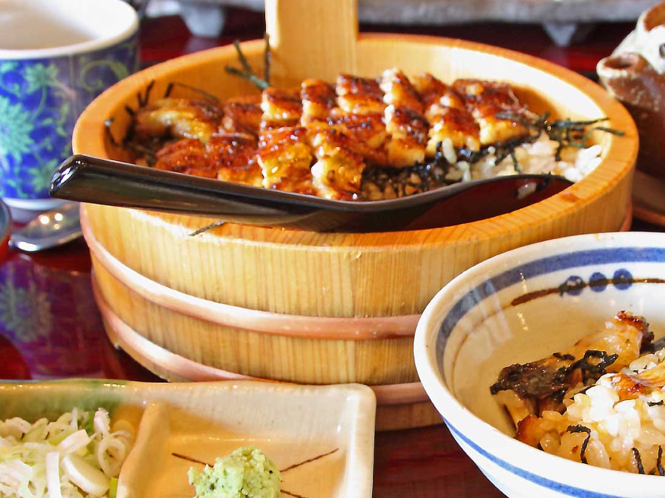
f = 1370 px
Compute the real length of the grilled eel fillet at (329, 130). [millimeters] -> about 135 millimetres
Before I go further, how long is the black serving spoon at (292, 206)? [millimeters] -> about 147 millimetres
